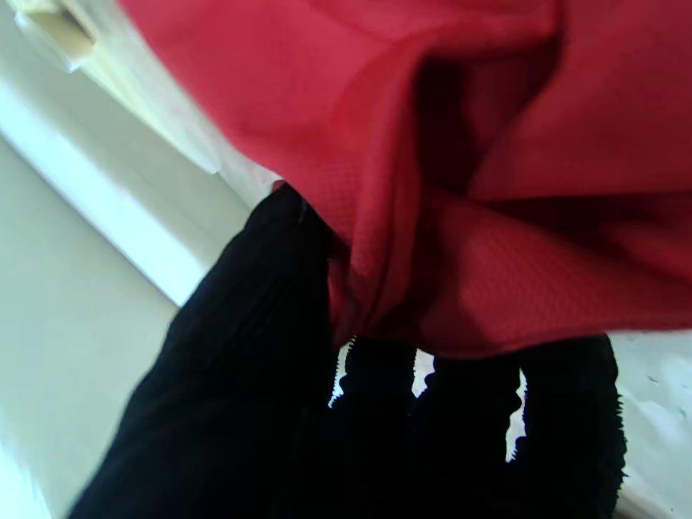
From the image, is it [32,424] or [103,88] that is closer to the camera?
[32,424]

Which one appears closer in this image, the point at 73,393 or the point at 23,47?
the point at 73,393

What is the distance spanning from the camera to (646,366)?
0.436 feet

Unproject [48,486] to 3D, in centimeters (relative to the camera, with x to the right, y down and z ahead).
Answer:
(-29.5, 22.5, 36.7)

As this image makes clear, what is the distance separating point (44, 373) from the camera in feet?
1.321

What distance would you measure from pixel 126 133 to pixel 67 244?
17.1cm

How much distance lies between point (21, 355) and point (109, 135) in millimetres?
296

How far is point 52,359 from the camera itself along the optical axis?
0.409 meters

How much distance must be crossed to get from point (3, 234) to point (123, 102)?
0.234 meters

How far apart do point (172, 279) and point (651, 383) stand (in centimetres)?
45.3

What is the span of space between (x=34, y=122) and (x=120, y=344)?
325mm

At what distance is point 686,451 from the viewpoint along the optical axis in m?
0.145

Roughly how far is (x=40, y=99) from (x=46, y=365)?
358mm

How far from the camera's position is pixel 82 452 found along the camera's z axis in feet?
1.232

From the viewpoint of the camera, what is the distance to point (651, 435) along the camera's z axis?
0.507 feet

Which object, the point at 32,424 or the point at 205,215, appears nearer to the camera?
the point at 32,424

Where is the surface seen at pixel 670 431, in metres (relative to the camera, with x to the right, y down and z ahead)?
(0.116, 0.062, 0.145)

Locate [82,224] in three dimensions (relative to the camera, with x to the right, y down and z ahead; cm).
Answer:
(-33.5, -4.5, 48.1)

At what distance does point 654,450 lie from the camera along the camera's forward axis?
159 mm

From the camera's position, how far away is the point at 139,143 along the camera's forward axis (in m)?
0.524

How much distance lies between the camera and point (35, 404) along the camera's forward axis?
15.33 inches
